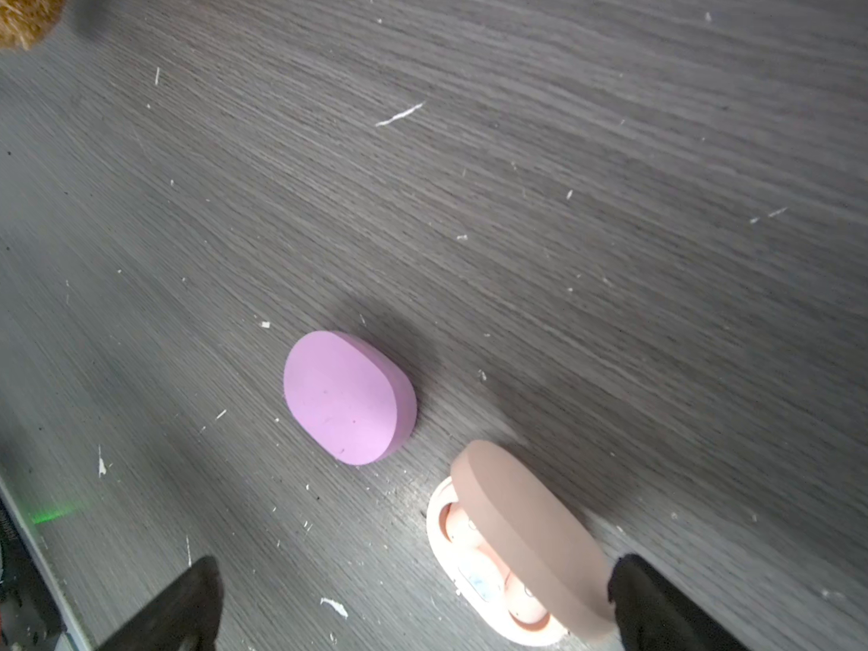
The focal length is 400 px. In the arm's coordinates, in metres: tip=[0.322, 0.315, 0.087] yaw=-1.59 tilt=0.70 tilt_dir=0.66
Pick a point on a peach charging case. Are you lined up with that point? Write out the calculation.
Peach charging case: pixel (527, 565)
Spot straight below the gripper: (500, 494)
Error right in the picture ≈ 0.022 m
Error up in the picture ≈ -0.001 m
Picture right, in the arm's axes = (cos(yaw), sin(yaw)) = (cos(-1.59), sin(-1.59)) = (-0.019, -1.000)
Picture up, in the arm's axes = (-sin(yaw), cos(yaw)) = (1.000, -0.019)
Move = error right · picture right + error up · picture up = 0.022 · (-0.019, -1.000) + (-0.001) · (1.000, -0.019) = (-0.001, -0.022) m
Goal = tip + move = (0.322, 0.315) + (-0.001, -0.022) = (0.321, 0.293) m
Distance to move = √((-0.001)² + (-0.022)²) = 0.022 m
Lined up (within 0.02 m)? 0.022 ≥ 0.02, so no
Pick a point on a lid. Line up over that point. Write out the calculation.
Lid: pixel (523, 520)
Spot straight below the gripper: (500, 494)
Error right in the picture ≈ 0.021 m
Error up in the picture ≈ 0.007 m (measured parallel to the ground, though from here the point appears below the landing spot)
Picture right, in the arm's axes = (cos(yaw), sin(yaw)) = (cos(-1.59), sin(-1.59)) = (-0.019, -1.000)
Picture up, in the arm's axes = (-sin(yaw), cos(yaw)) = (1.000, -0.019)
Move = error right · picture right + error up · picture up = 0.021 · (-0.019, -1.000) + 0.007 · (1.000, -0.019) = (0.007, -0.021) m
Goal = tip + move = (0.322, 0.315) + (0.007, -0.021) = (0.329, 0.294) m
Distance to move = √(0.007² + (-0.021)²) = 0.022 m
Lined up to begin with (within 0.02 m)? 0.022 ≥ 0.02, so no
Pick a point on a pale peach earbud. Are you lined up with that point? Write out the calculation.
Pale peach earbud: pixel (519, 607)
Spot straight below the gripper: (500, 494)
Error right in the picture ≈ 0.012 m
Error up in the picture ≈ -0.029 m
Picture right, in the arm's axes = (cos(yaw), sin(yaw)) = (cos(-1.59), sin(-1.59)) = (-0.019, -1.000)
Picture up, in the arm's axes = (-sin(yaw), cos(yaw)) = (1.000, -0.019)
Move = error right · picture right + error up · picture up = 0.012 · (-0.019, -1.000) + (-0.029) · (1.000, -0.019) = (-0.029, -0.011) m
Goal = tip + move = (0.322, 0.315) + (-0.029, -0.011) = (0.293, 0.304) m
Distance to move = √((-0.029)² + (-0.011)²) = 0.031 m
Lined up (within 0.02 m)? 0.031 ≥ 0.02, so no
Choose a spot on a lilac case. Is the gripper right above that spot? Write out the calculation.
Lilac case: pixel (349, 394)
Spot straight below the gripper: (500, 494)
Error right in the picture ≈ -0.051 m
Error up in the picture ≈ 0.036 m
Picture right, in the arm's axes = (cos(yaw), sin(yaw)) = (cos(-1.59), sin(-1.59)) = (-0.019, -1.000)
Picture up, in the arm's axes = (-sin(yaw), cos(yaw)) = (1.000, -0.019)
Move = error right · picture right + error up · picture up = -0.051 · (-0.019, -1.000) + 0.036 · (1.000, -0.019) = (0.037, 0.050) m
Goal = tip + move = (0.322, 0.315) + (0.037, 0.050) = (0.359, 0.365) m
Distance to move = √(0.037² + 0.050²) = 0.062 m
Lined up (within 0.02 m)? 0.062 ≥ 0.02, so no
